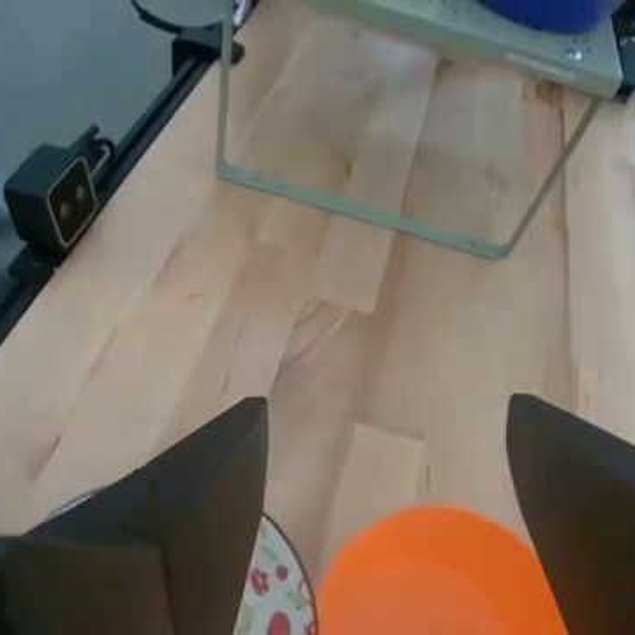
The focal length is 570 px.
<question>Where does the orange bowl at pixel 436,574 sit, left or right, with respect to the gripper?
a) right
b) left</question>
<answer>a) right</answer>
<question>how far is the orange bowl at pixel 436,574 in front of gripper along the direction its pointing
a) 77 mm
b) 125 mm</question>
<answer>b) 125 mm</answer>
